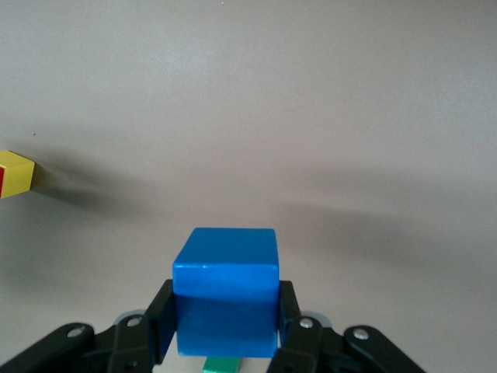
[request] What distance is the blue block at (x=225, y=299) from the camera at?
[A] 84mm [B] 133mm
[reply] B
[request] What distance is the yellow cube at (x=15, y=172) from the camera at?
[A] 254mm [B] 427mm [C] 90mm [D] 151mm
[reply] B
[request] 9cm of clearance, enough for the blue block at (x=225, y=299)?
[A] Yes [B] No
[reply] A
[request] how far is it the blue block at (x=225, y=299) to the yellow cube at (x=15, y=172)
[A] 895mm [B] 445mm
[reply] B
